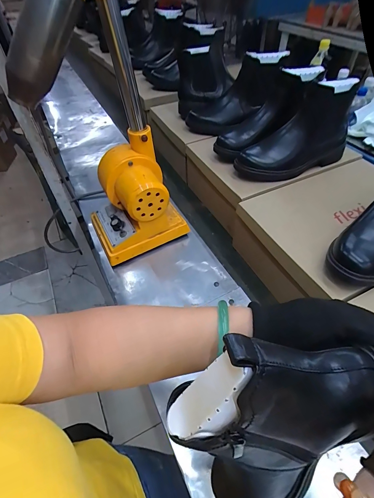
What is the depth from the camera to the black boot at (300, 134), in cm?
56.1
